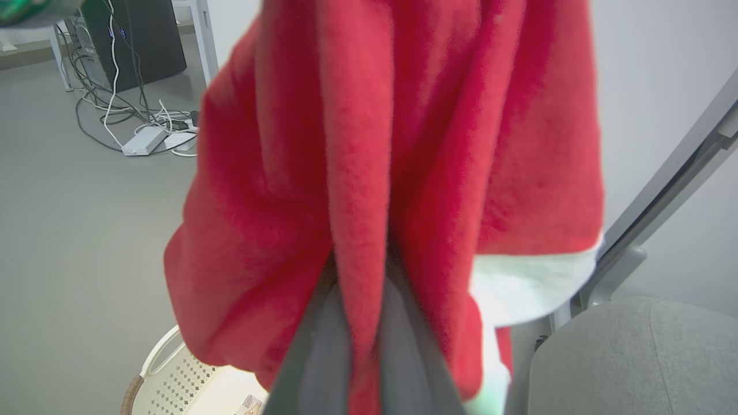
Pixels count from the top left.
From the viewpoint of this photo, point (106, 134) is 112.0 centimeters away.
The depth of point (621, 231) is 54.2 centimeters.
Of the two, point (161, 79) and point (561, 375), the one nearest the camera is point (561, 375).
